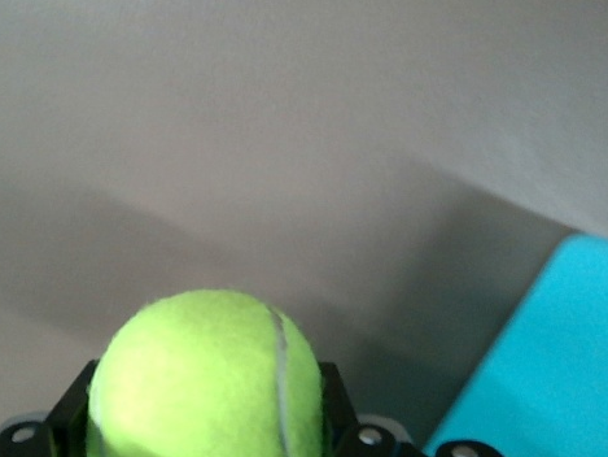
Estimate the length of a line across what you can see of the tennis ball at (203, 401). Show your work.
True span: about 6.2 cm
Opposite edges: (90, 401), (320, 401)
Span in pixels = 320 - 90 = 230 px
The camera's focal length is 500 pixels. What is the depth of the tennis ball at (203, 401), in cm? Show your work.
Depth = focal length * true span / span in pixels = 500 * 6.2 / 230 = 13.5 cm
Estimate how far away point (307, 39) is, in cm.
20.2
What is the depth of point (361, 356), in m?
0.230
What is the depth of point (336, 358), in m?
0.231
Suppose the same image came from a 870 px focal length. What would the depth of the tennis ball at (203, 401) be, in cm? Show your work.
Depth = focal length * true span / span in pixels = 870 * 6.2 / 230 = 23.5 cm
